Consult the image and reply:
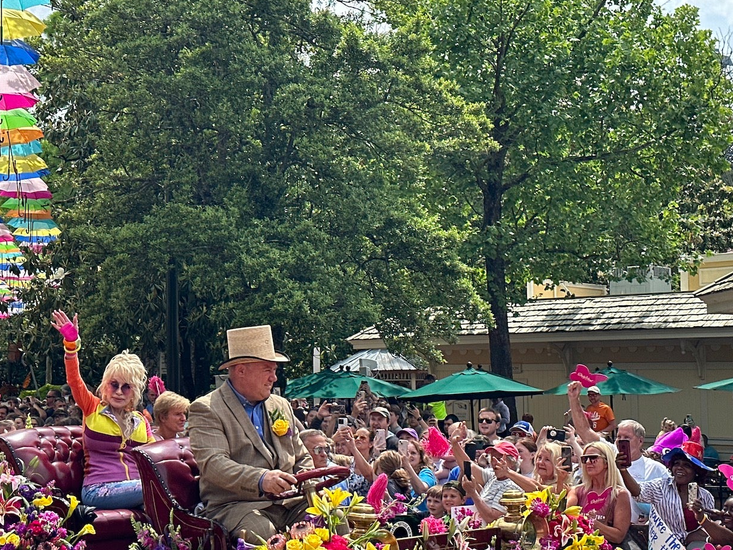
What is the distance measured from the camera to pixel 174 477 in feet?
21.2

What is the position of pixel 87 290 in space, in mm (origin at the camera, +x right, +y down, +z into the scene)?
(-6790, 379, 27309)

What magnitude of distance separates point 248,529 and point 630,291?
28769 mm

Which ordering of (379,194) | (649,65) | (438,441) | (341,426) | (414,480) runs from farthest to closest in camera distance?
(649,65) → (379,194) → (341,426) → (414,480) → (438,441)

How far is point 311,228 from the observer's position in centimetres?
2263

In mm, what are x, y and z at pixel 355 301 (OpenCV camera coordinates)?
(-214, 532, 22281)

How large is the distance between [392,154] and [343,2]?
14.8 feet

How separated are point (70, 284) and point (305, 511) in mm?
25022

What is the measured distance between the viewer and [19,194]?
22291mm

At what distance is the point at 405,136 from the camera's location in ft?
77.4

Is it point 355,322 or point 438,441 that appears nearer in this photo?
point 438,441

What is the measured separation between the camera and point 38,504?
6.58m

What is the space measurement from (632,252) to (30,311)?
18143 millimetres

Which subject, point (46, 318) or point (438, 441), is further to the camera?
point (46, 318)

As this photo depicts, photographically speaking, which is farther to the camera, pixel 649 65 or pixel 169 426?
pixel 649 65

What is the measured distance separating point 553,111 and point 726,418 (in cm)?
846

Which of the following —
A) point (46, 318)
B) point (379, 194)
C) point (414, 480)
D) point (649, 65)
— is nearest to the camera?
point (414, 480)

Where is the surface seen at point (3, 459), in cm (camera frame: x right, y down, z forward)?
(-257, 131, 789)

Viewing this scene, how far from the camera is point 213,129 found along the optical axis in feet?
77.1

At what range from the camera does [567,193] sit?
91.5 ft

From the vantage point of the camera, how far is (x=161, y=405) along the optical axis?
27.4ft

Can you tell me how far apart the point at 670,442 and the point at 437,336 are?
14.0 metres

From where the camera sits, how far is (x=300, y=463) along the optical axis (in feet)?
21.9
